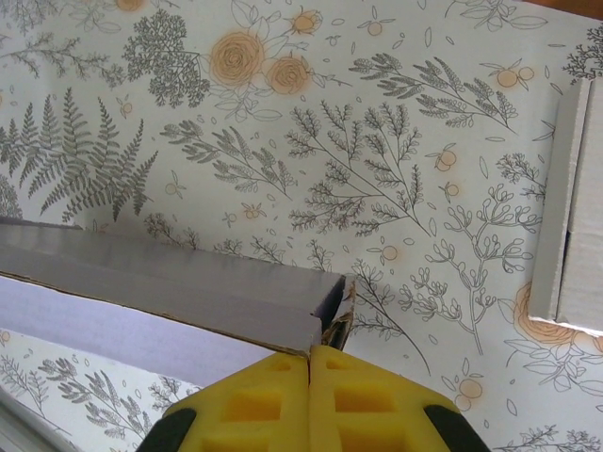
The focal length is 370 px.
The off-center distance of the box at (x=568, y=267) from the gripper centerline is 134 millimetres to the right.
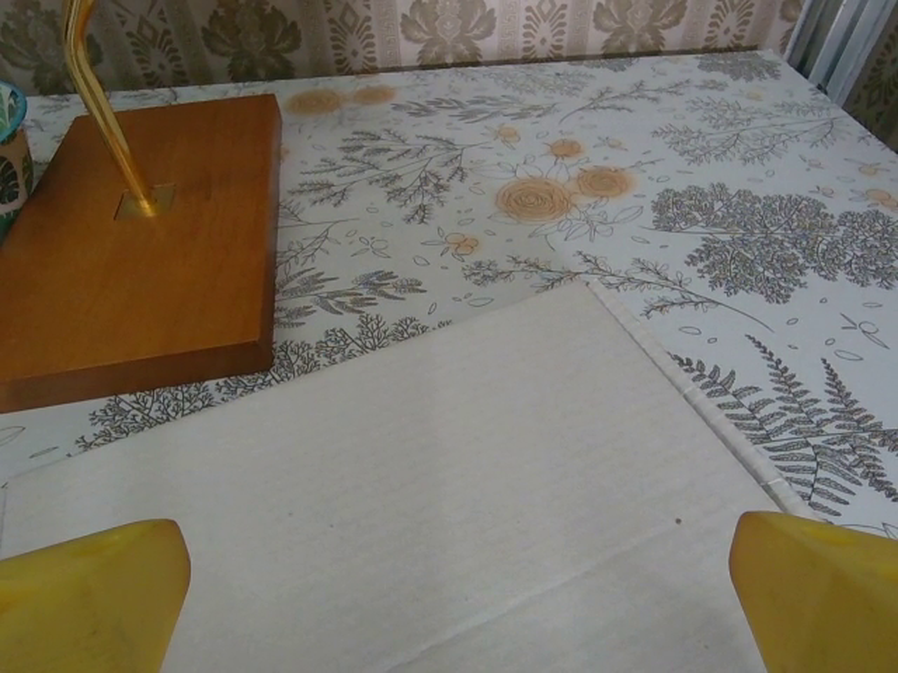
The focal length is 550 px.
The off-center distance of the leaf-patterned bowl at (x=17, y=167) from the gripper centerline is 206 millimetres to the left.
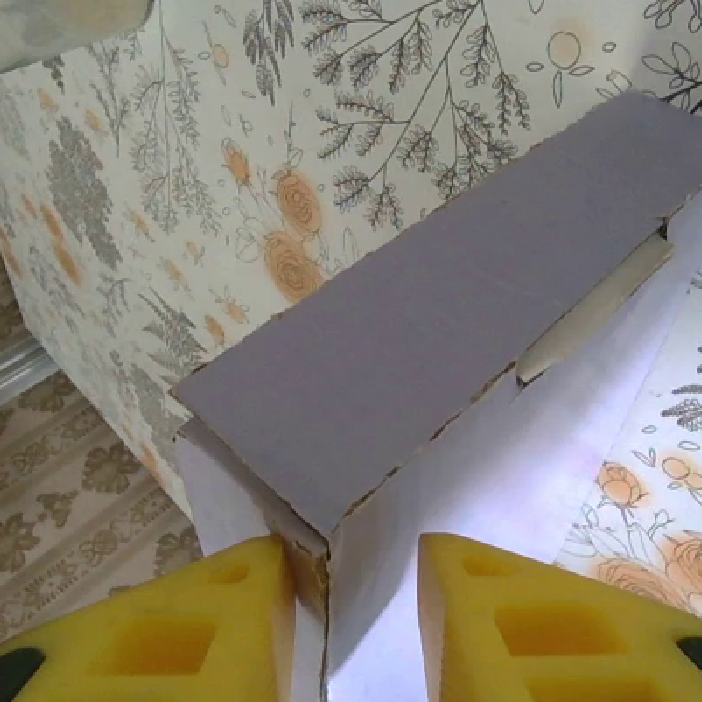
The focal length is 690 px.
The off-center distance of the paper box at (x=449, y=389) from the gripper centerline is 12 millimetres to the right.
